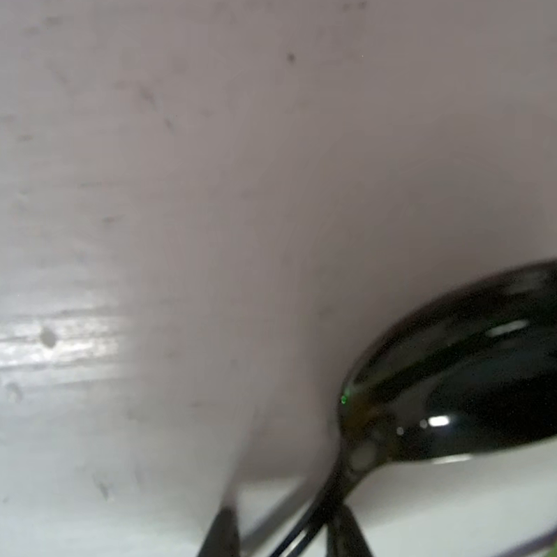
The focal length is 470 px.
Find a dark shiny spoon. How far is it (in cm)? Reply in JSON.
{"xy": [556, 341], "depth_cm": 6.6}
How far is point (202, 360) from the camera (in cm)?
6.7
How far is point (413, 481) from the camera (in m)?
0.081
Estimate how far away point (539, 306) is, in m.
0.065
